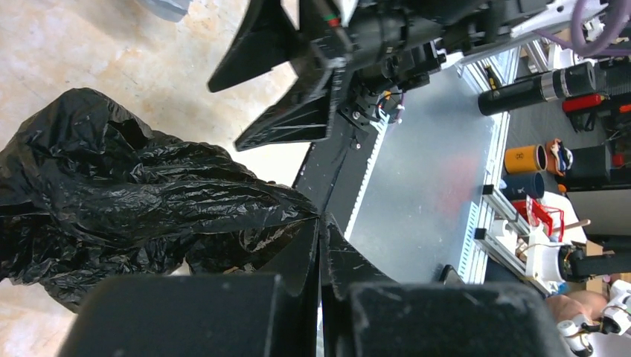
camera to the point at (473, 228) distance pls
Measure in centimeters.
78.9 cm
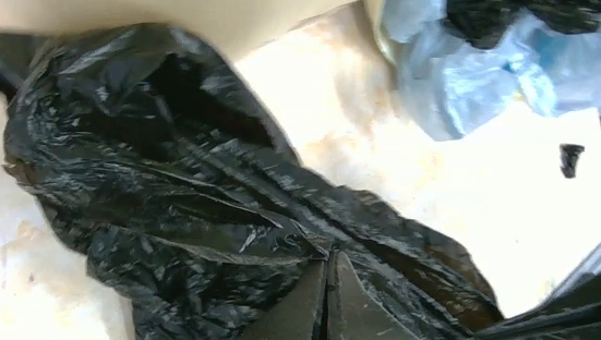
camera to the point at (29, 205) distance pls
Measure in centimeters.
24.3 cm
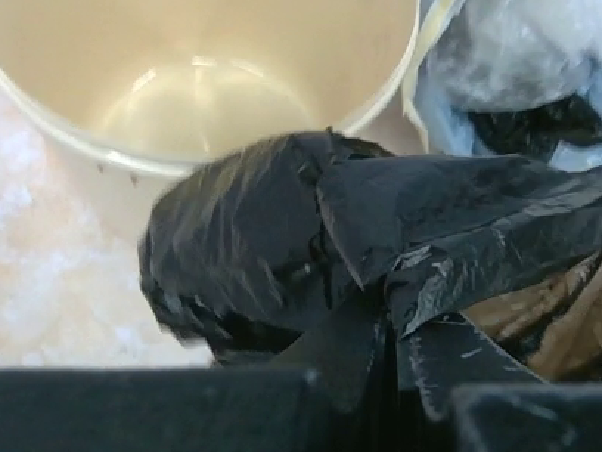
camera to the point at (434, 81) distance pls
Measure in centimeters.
49.9 cm
